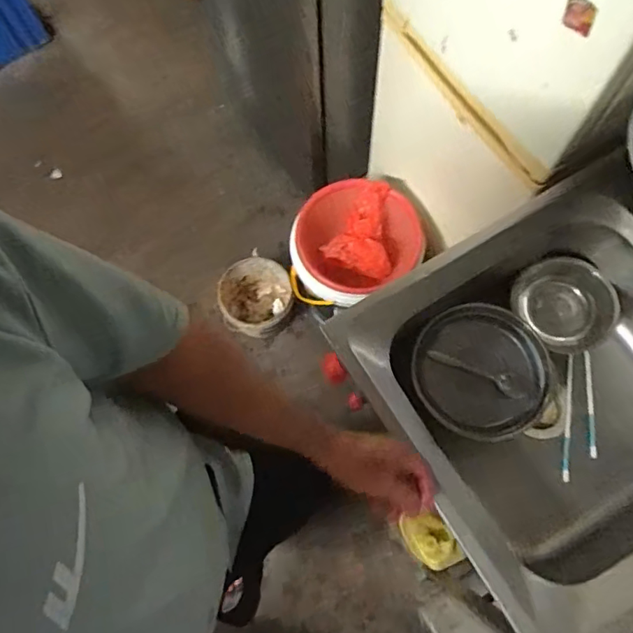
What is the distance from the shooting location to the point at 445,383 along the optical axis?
83.8 cm

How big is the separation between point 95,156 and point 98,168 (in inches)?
2.12

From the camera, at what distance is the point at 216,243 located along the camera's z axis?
1.791 metres

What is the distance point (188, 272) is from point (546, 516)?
1341 mm

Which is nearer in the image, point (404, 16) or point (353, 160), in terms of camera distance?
point (404, 16)

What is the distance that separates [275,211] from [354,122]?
40.0 cm

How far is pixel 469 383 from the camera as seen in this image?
2.736 feet

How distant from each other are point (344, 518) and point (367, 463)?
95.6 cm

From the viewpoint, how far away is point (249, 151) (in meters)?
1.938

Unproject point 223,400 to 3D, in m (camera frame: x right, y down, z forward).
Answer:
(-0.092, 0.083, 0.505)

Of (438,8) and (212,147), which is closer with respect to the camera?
(438,8)

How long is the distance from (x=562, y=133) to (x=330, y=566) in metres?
1.156

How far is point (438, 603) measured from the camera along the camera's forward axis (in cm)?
127.5

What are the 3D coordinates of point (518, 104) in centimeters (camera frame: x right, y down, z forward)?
(33.3, -35.0, 84.3)

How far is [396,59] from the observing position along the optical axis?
44.80 inches

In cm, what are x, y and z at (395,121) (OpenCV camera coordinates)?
(19.9, -49.0, 128.0)

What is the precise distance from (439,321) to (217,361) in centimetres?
44.6

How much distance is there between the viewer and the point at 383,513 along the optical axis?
139.2cm

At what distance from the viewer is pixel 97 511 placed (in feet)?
0.800

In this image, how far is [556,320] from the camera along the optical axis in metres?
0.900

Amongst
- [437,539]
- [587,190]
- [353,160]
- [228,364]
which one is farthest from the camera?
[353,160]

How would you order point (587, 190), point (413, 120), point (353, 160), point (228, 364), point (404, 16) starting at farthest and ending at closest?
point (353, 160) → point (413, 120) → point (404, 16) → point (587, 190) → point (228, 364)

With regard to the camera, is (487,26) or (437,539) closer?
(487,26)
